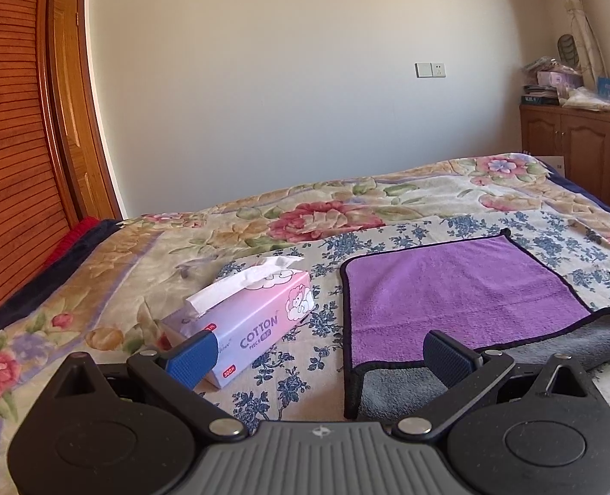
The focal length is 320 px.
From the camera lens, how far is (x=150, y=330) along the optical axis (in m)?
0.401

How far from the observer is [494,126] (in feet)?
4.662

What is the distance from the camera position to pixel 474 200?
24.72 inches

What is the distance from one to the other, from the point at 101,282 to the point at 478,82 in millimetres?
1789

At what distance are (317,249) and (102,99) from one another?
166.6cm

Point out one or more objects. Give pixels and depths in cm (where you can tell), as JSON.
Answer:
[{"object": "wooden wardrobe", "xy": [15, 134]}, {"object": "pink tissue box", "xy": [251, 318], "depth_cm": 27.6}, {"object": "floral blanket", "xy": [328, 215], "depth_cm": 71.5}, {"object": "cluttered cabinet", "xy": [594, 142]}]

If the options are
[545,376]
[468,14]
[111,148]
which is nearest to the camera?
[545,376]

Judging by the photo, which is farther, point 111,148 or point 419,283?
point 111,148

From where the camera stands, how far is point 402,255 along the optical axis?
0.429 m

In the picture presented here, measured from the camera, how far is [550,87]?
1.079 m

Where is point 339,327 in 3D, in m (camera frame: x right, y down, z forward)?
(0.034, 0.081, 0.316)

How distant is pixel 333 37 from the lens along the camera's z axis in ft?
4.244

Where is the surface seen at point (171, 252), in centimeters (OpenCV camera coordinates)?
(-28.8, 0.9, 64.6)

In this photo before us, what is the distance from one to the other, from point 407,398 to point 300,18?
1613 mm

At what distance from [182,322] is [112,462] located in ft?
0.803

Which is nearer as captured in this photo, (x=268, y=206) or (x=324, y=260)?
(x=324, y=260)

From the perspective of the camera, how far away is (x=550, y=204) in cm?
54.7

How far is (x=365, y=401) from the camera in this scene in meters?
0.194
